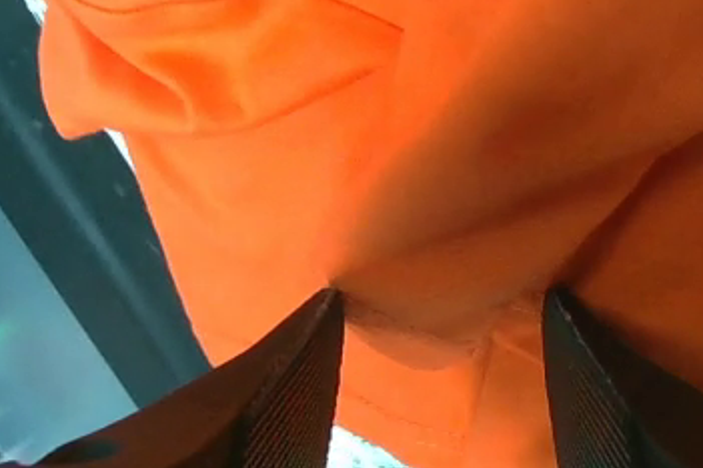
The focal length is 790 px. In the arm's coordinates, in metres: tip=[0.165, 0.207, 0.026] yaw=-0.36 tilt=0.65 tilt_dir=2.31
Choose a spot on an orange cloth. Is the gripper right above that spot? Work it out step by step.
Orange cloth: pixel (685, 17)
Spot straight below the gripper: (442, 306)
Offset right in the picture ≈ 0.036 m
Offset up in the picture ≈ 0.065 m
Picture right, in the arm's axes = (cos(yaw), sin(yaw)) = (cos(-0.36), sin(-0.36)) = (0.936, -0.352)
Picture up, in the arm's axes = (-sin(yaw), cos(yaw)) = (0.352, 0.936)
Move = offset right · picture right + offset up · picture up = 0.036 · (0.936, -0.352) + 0.065 · (0.352, 0.936) = (0.057, 0.048) m
Goal = tip + move = (0.165, 0.207) + (0.057, 0.048) = (0.222, 0.255) m
Length of the move = √(0.057² + 0.048²) = 0.075 m
Lined up (within 0.02 m)? 0.075 ≥ 0.02, so no
